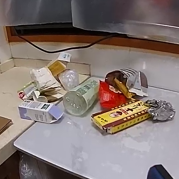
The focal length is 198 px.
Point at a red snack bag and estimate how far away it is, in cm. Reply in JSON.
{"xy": [110, 94], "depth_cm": 50.9}
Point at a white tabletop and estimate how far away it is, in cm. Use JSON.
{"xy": [176, 154], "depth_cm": 34.0}
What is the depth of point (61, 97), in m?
0.570
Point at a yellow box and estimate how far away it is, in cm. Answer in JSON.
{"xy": [123, 117], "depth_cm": 42.4}
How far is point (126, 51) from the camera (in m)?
0.581
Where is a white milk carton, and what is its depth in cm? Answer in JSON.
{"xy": [40, 111], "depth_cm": 47.2}
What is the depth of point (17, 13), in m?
0.642
